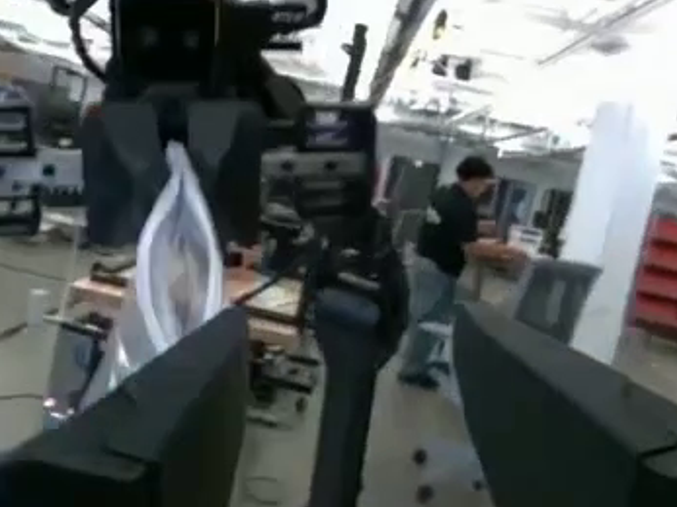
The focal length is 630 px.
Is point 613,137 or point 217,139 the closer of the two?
point 217,139

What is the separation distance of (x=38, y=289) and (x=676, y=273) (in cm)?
522.0

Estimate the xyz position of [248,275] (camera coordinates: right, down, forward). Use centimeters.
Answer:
(-37.2, 9.0, 258.6)

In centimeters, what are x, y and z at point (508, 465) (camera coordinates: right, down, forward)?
(2.4, 3.0, 9.2)

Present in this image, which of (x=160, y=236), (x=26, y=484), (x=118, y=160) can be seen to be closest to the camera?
(x=26, y=484)

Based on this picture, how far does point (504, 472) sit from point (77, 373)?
8.747 ft

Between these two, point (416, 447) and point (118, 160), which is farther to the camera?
point (416, 447)

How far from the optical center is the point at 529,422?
0.276ft

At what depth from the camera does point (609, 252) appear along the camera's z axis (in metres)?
4.99

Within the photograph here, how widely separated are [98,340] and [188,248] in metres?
2.48

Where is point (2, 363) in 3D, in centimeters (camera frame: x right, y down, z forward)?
(-171.7, 56.4, 313.6)

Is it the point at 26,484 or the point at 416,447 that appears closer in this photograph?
the point at 26,484

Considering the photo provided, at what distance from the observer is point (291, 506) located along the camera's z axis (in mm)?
2549

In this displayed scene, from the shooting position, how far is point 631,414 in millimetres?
70

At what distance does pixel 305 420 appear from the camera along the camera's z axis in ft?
10.99

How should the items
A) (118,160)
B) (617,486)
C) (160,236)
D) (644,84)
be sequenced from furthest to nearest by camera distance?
(644,84)
(118,160)
(160,236)
(617,486)

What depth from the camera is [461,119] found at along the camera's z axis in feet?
17.67

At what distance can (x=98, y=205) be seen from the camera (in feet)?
0.81

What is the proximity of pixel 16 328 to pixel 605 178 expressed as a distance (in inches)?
169.01

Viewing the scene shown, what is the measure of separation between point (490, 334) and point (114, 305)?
2.22 meters

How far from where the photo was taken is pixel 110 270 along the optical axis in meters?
2.39

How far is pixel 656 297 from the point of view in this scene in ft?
18.64

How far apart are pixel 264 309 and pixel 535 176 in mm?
3736
